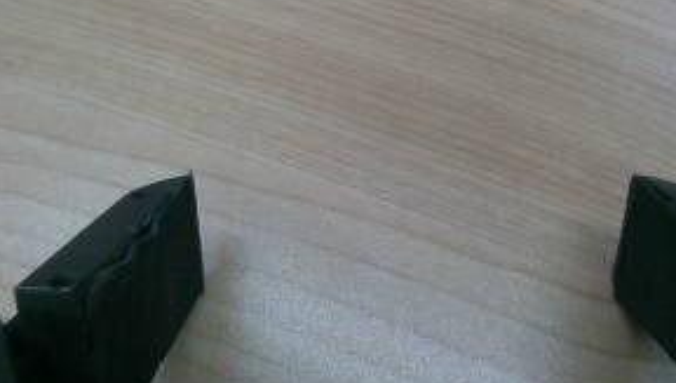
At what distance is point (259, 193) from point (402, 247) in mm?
33

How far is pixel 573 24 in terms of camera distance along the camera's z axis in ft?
0.427

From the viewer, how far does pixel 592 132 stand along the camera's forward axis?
116 mm

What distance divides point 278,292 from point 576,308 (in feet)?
0.196

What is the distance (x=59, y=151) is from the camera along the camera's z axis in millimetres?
119

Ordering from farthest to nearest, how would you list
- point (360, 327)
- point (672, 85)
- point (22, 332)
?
point (672, 85) > point (360, 327) > point (22, 332)

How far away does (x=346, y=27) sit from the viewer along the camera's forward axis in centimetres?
13.3

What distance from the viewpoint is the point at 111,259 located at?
6.5 centimetres

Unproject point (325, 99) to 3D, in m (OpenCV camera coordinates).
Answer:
(-0.003, -0.022, 0.123)

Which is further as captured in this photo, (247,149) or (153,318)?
(247,149)

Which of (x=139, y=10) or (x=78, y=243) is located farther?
(x=139, y=10)

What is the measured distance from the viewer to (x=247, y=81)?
0.126m

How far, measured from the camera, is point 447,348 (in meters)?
0.098

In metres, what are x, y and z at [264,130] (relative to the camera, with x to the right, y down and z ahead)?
(-0.017, -0.014, 0.120)

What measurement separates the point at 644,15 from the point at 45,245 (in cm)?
15.7

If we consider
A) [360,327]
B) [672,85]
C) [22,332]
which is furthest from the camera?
[672,85]

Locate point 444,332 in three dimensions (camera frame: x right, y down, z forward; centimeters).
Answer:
(2.1, 2.7, 9.9)

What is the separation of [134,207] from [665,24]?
0.137 metres

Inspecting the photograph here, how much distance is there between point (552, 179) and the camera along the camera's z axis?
112 millimetres

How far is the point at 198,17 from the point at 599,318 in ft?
0.393

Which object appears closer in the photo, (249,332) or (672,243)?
(672,243)

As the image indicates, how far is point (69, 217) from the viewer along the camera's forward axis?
0.112 meters
